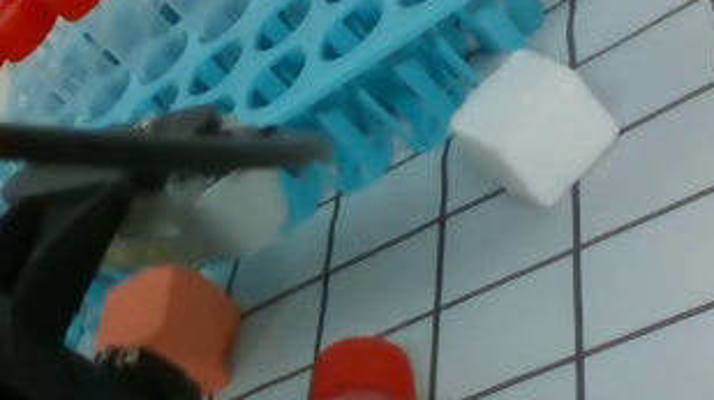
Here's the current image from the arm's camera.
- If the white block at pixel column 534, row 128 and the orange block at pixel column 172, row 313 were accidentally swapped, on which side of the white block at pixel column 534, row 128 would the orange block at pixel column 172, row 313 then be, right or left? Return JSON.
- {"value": "right"}
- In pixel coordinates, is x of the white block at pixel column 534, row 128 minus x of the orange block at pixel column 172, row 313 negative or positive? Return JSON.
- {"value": "positive"}
